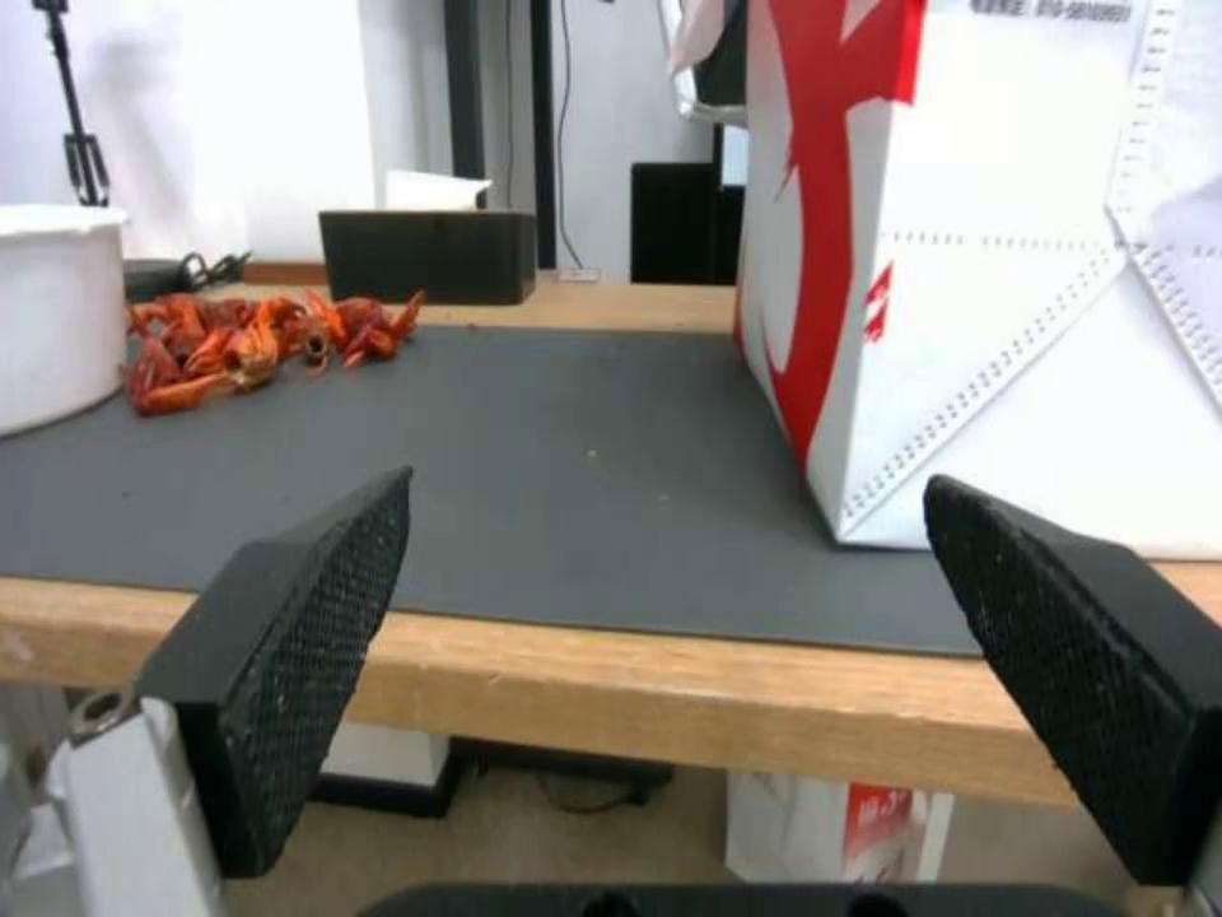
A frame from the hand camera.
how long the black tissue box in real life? Roughly 0.241 metres at its longest.
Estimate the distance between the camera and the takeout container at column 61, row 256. The takeout container at column 61, row 256 sits about 0.365 metres away.
